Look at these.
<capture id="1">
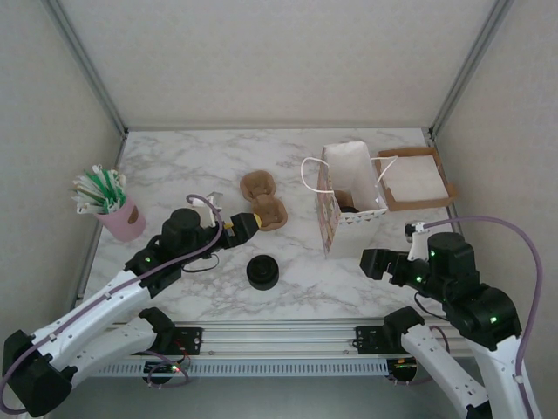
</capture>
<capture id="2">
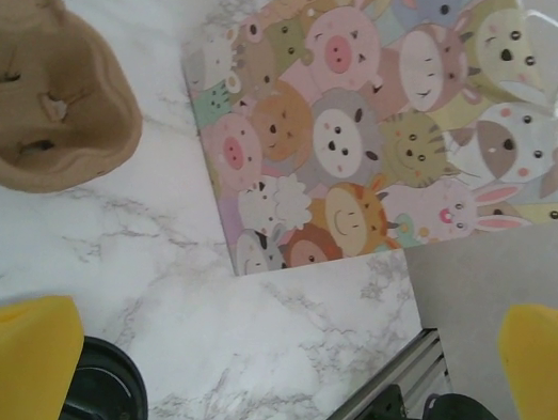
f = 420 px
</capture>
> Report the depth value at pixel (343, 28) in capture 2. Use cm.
29 cm
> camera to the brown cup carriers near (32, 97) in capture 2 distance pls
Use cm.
27 cm
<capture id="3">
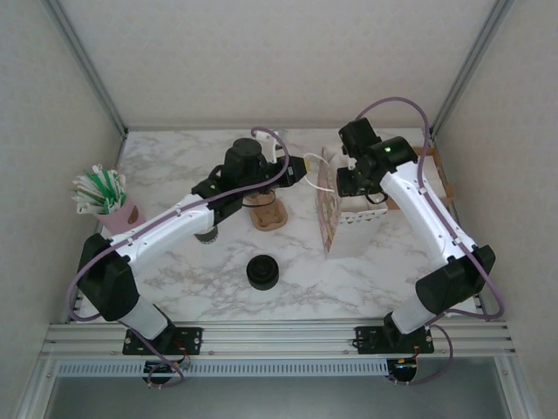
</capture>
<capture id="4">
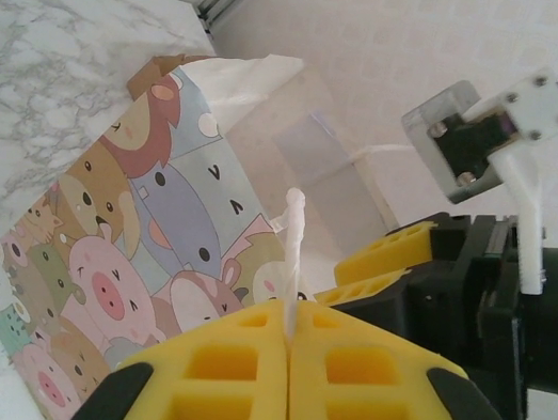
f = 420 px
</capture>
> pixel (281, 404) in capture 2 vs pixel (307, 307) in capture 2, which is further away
pixel (307, 307) in capture 2
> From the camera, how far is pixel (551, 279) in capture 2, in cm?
64 cm
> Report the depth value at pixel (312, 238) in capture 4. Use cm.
27 cm
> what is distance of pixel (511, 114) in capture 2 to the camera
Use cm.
24 cm
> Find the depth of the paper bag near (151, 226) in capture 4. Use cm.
18 cm
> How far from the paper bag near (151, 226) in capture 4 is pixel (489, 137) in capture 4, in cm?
14 cm
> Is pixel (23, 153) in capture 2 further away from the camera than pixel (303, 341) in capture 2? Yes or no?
no
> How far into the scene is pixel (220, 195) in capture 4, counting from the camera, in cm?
16 cm
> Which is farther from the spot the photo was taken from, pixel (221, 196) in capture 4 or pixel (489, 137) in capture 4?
pixel (221, 196) in capture 4
